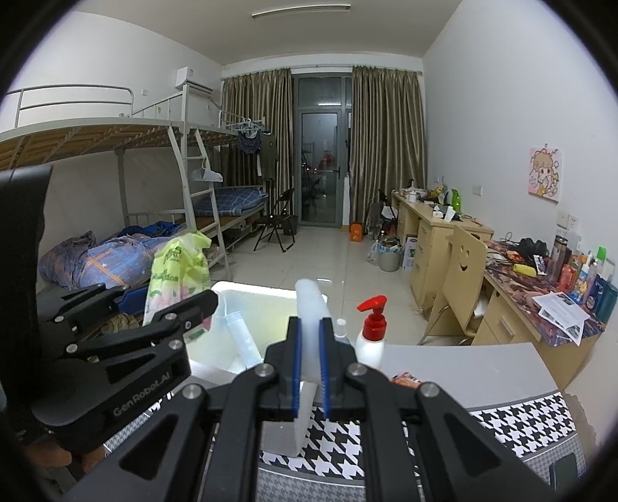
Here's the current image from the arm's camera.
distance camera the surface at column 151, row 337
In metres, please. Looks like 0.095 m.
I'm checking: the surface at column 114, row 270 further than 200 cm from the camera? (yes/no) no
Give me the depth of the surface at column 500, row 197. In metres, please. Its depth is about 1.321 m.
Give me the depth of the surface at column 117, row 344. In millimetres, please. 79 mm or so.
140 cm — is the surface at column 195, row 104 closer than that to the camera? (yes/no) no
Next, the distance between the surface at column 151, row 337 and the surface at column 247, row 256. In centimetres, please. Estimated: 282.0 cm.
